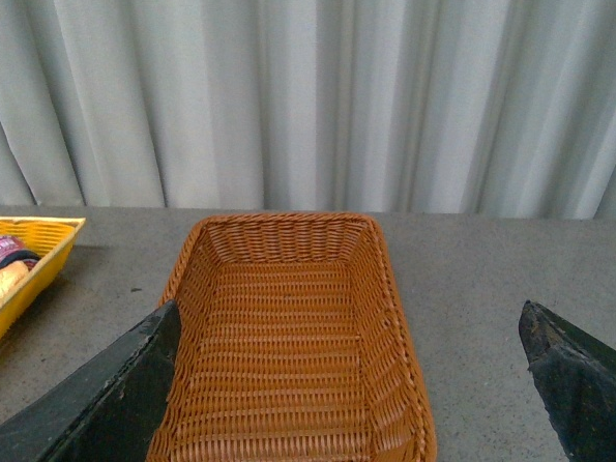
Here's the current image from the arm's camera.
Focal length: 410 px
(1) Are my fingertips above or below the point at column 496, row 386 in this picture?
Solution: The fingertips appear above the point at column 496, row 386 in the picture.
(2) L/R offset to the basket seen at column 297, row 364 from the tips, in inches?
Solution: Around 0.8 inches to the left.
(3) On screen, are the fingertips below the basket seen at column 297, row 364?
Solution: No.
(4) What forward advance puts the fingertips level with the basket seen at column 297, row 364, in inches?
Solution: 8.2 inches in the pointing direction.
